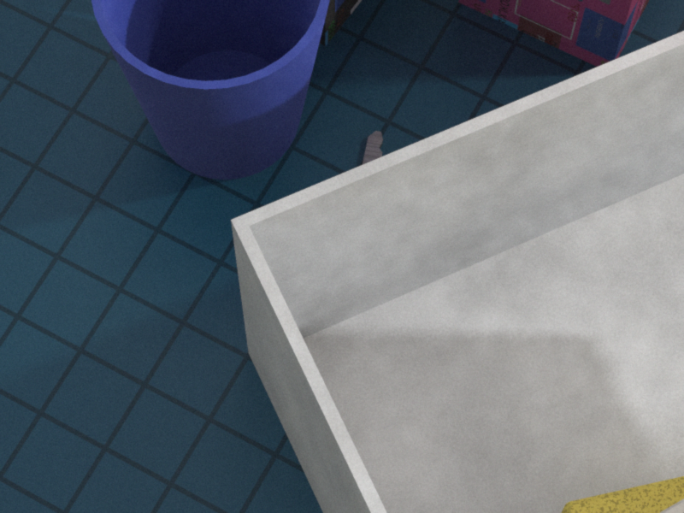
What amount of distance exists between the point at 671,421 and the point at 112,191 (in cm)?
22.1

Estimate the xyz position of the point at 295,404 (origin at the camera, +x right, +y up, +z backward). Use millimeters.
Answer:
(-15, -47, -563)

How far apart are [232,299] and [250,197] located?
0.041 metres

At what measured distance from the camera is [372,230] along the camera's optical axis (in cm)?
57.4

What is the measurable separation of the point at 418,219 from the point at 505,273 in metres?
0.075

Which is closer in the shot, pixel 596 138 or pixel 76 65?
pixel 596 138

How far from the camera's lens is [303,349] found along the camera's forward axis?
1.681ft

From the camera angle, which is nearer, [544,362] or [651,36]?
[544,362]

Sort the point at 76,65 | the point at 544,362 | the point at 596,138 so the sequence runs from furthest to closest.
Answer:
the point at 76,65
the point at 544,362
the point at 596,138

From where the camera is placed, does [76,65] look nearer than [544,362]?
No

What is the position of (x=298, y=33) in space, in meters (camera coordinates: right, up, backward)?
(-0.016, 0.080, -0.640)

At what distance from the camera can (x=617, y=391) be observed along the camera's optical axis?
631 millimetres

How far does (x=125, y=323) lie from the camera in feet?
2.109

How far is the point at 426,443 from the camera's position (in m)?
0.623

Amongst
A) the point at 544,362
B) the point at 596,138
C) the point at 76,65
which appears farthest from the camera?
the point at 76,65

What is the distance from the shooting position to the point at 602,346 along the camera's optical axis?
63.7 cm

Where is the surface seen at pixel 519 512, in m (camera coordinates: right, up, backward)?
(0.061, -0.088, -0.614)

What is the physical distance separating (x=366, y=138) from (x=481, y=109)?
0.150 feet

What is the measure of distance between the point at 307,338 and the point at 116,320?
0.070 metres

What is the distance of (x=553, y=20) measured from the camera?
67.0 centimetres

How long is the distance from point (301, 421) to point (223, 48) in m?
0.177

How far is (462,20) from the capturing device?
2.268 ft

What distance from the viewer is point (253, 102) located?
592 mm
